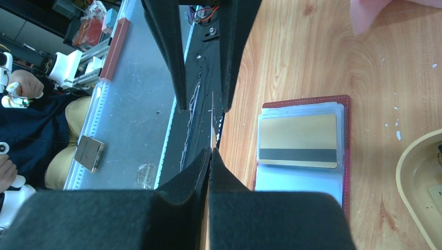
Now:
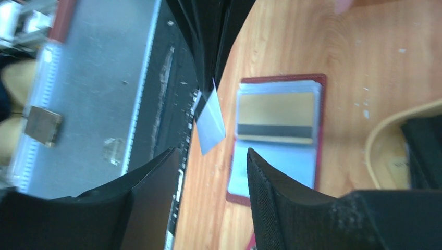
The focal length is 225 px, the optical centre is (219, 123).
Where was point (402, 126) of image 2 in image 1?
[438, 147]
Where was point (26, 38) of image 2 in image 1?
[83, 78]
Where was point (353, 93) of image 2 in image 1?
[381, 113]
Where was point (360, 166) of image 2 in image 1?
[397, 194]
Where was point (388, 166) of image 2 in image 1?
[431, 194]
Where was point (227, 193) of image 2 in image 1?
hidden
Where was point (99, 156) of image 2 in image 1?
[133, 181]
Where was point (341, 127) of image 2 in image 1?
[370, 150]
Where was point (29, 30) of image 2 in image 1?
[86, 71]
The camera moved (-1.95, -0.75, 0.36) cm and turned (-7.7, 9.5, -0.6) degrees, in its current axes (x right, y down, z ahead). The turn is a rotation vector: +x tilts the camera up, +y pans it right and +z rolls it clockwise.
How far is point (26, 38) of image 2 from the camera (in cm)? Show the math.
In image 1: (83, 78)
Lens distortion: small
Without the rotation = (83, 78) rotated by (7.7, -9.5, 0.6) degrees = (19, 35)
Parallax in x = 19 - 26 = -7 px, too small to triangulate
Depth by eye ≈ 67.5 cm
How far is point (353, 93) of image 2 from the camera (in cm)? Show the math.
In image 1: (381, 113)
Lens distortion: small
Without the rotation = (381, 113) rotated by (7.7, -9.5, 0.6) degrees = (332, 86)
Parallax in x = 332 - 353 = -21 px
Pixels from centre = 332 - 219 = 113 px
Depth = (focal length * move right - pixels from centre * move ahead) / parallax = (225 * (-1.95) - 113 * 0.36) / (-21) = (-438.75 - 40.68) / (-21) = -479.43 / (-21) = 22.8 cm
